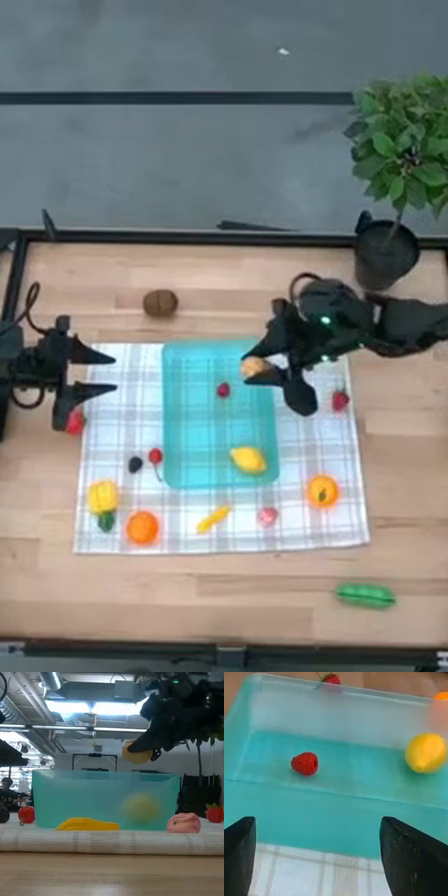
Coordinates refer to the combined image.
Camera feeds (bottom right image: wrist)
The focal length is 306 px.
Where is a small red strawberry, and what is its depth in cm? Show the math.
Position in the image: (304, 762)
Edges: (291, 764), (318, 764)
Size in the image = 318 - 291 = 27 px
Physical size ≈ 2.8 cm
Depth = focal length × physical size / size in the image = 306 × 2.8 / 27 = 31.7 cm
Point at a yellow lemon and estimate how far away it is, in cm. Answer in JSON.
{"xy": [425, 752], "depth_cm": 31.4}
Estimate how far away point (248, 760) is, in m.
0.327
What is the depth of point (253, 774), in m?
0.309
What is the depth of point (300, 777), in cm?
31.5
